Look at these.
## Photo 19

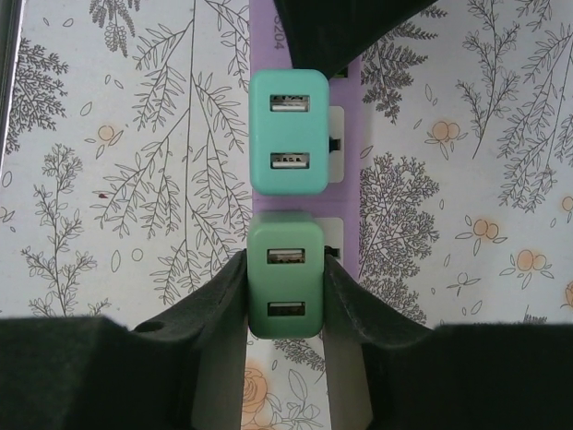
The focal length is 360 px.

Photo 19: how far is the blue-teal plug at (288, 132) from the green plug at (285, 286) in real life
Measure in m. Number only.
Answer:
0.051
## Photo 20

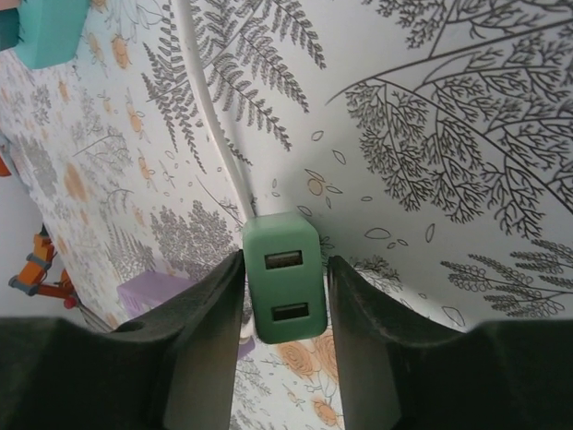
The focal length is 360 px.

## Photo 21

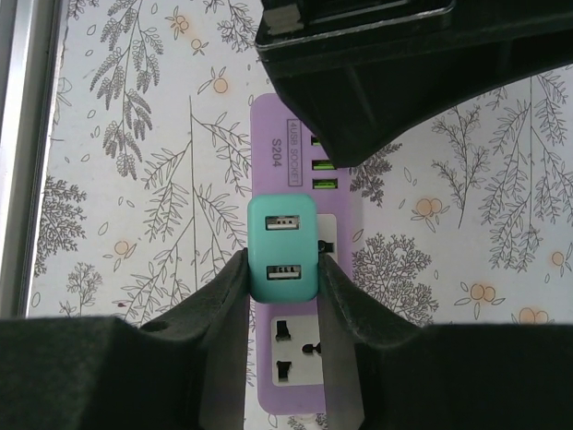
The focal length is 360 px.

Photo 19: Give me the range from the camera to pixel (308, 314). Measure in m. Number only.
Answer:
0.124
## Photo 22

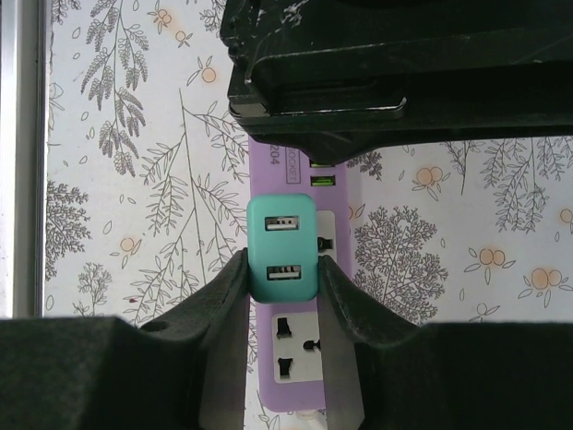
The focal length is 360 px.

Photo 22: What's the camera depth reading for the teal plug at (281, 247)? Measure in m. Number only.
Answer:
0.132
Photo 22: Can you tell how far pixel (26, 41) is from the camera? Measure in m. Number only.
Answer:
0.204
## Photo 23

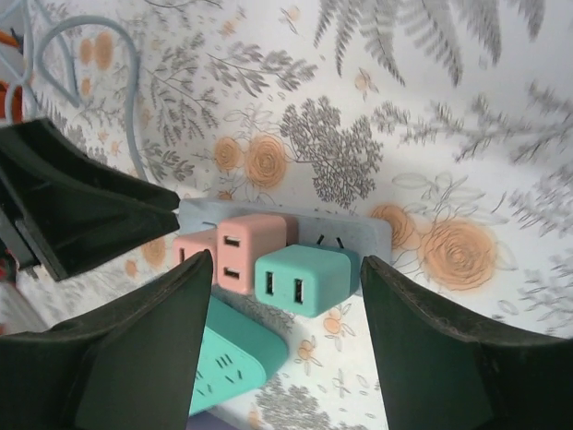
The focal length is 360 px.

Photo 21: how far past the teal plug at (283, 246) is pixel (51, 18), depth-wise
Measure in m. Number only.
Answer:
0.071
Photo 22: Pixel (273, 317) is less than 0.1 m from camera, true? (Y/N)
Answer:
N
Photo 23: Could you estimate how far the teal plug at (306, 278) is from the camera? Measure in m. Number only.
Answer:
0.172
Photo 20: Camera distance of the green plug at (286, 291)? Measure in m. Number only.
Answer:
0.131
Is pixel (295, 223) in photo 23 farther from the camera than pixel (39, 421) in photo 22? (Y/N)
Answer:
Y
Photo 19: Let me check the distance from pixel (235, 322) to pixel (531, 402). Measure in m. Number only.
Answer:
0.091
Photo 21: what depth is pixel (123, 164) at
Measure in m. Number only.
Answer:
0.203
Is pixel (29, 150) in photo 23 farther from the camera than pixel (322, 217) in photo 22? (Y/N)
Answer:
Y
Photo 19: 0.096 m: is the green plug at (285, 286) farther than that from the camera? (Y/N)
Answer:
Y
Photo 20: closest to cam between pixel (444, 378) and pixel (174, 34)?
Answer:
pixel (444, 378)
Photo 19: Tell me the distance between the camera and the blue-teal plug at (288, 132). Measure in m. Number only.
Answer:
0.117
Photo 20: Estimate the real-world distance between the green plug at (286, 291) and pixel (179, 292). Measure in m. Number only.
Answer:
0.170
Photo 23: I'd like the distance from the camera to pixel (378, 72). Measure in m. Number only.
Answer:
0.216
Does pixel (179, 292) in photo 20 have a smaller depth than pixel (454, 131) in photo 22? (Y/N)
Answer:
N
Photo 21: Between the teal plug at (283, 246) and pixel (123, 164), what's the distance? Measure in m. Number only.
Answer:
0.121
